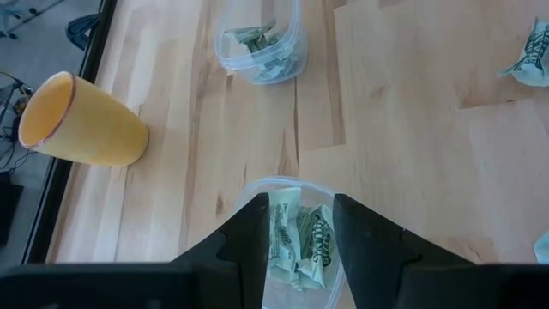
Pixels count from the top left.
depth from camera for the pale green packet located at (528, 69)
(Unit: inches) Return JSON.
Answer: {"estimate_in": 7.4}
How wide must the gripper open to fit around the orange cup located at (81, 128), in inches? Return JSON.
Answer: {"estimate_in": 3.1}
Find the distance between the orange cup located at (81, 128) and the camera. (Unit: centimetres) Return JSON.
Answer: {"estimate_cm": 27.0}
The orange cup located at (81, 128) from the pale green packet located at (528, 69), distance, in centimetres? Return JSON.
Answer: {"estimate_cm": 37.5}
